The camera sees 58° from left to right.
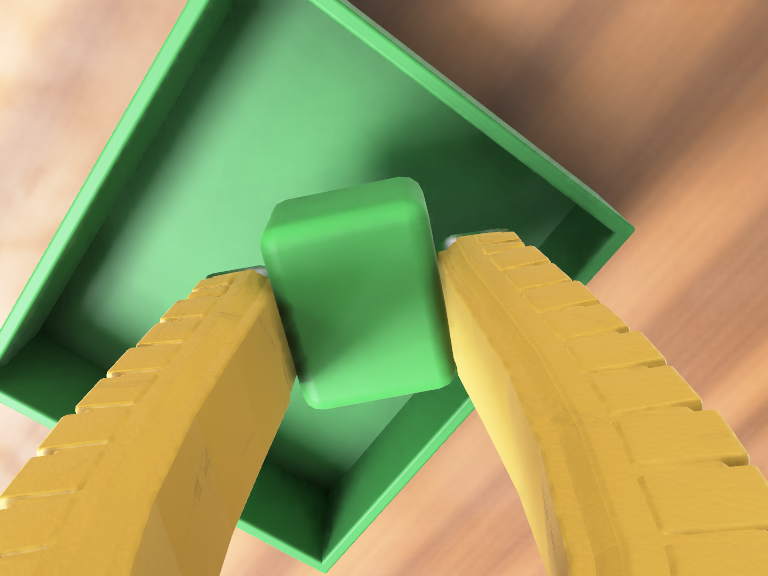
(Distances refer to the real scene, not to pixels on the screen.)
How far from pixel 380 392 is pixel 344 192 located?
0.157 ft

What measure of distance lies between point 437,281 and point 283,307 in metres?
0.035

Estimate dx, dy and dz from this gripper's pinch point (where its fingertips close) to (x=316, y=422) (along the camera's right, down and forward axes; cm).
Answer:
(-1.8, 4.0, 6.6)

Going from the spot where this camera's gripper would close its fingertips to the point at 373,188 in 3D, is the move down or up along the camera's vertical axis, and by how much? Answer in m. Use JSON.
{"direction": "up", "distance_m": 0.029}

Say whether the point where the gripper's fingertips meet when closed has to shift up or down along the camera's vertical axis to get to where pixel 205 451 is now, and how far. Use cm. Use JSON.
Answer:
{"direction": "down", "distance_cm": 2.1}

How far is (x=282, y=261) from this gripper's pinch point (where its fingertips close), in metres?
0.027

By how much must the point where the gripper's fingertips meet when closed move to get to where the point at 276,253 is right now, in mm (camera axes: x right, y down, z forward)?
(-19, -13, -18)

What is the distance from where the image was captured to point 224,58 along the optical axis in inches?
7.43

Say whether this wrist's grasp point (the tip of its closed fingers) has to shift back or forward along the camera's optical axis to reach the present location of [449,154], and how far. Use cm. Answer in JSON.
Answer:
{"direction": "forward", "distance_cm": 3.1}

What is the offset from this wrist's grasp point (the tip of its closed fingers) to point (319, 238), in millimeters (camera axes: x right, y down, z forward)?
(-9, -16, -19)

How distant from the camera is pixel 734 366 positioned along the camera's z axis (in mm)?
234

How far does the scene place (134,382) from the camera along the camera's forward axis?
4.68 inches

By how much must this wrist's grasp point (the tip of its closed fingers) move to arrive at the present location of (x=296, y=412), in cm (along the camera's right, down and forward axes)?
(-2.5, 3.6, 6.4)

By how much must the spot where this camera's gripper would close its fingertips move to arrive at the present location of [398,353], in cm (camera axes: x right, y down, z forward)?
(0.8, 1.0, -0.8)

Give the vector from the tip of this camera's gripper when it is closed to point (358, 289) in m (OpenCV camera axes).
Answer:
(-0.001, -0.005, -0.015)

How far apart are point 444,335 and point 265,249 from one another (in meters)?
0.045

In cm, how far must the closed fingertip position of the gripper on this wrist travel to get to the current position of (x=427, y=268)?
2.3

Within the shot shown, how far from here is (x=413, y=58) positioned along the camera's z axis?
6.27 inches

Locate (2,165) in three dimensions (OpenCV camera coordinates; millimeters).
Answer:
(-112, -36, 204)

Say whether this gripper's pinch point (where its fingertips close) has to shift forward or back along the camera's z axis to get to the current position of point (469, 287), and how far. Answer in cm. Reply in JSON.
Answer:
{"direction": "back", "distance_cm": 2.9}
